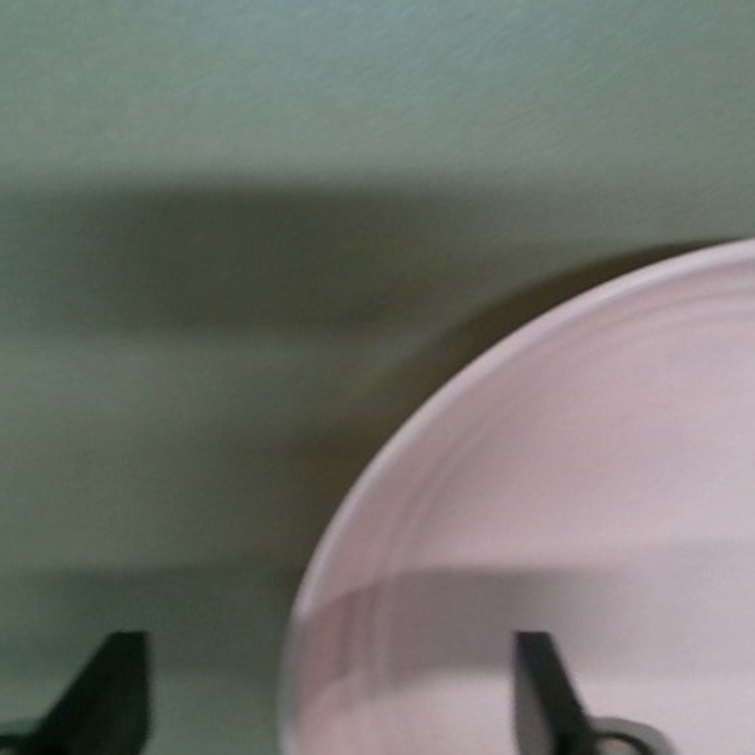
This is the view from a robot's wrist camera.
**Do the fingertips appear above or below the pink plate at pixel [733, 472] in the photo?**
In the photo, the fingertips are below the pink plate at pixel [733, 472].

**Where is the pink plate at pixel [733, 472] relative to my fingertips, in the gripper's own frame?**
It's 8.6 centimeters right, 3.8 centimeters up and 0.9 centimeters forward in the gripper's frame.

